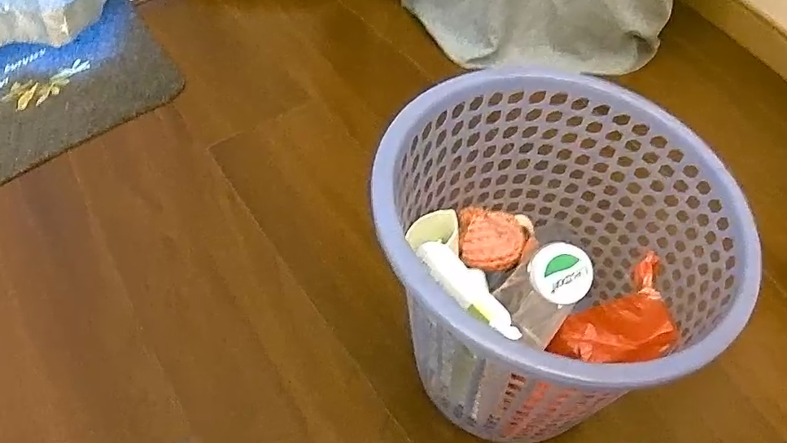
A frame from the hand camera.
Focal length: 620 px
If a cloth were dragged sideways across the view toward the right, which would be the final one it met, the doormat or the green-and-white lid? The green-and-white lid
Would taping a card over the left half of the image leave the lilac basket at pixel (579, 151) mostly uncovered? Yes
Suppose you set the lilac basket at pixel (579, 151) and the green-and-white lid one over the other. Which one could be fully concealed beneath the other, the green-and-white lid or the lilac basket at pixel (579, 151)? The green-and-white lid
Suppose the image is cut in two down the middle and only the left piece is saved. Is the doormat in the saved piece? Yes
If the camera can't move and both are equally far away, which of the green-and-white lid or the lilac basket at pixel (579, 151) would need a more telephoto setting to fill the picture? The green-and-white lid
